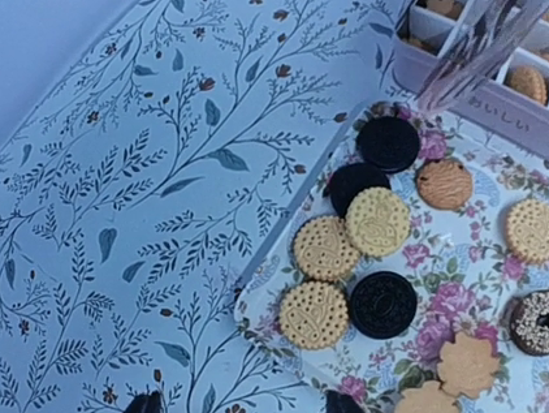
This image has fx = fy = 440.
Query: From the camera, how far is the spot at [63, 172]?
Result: About 40.9 cm
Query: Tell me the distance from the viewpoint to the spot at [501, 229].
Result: About 29.7 cm
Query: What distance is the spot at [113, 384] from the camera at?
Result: About 32.1 cm
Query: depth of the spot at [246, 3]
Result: About 43.7 cm
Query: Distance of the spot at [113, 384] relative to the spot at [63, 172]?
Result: About 21.5 cm
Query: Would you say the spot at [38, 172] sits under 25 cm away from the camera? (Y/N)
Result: N
